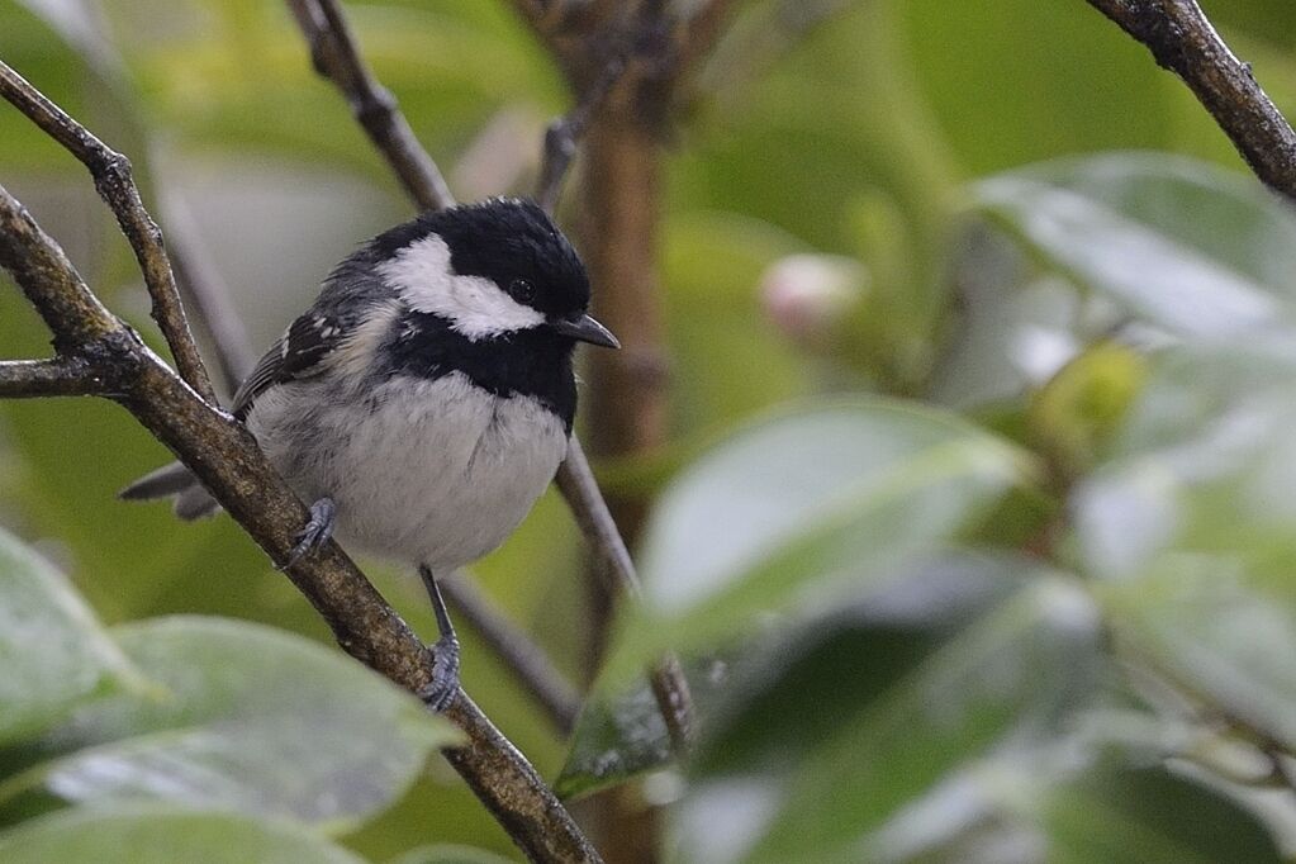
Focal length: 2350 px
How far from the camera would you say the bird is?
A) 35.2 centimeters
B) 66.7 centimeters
A

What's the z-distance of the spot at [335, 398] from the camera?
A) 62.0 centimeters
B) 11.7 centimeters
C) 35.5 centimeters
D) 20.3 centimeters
C

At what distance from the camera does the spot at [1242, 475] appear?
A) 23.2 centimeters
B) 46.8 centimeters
A

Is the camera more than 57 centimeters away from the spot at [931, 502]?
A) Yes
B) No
B

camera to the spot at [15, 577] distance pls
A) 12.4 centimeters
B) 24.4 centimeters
B

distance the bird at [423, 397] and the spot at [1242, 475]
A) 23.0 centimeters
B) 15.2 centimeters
B

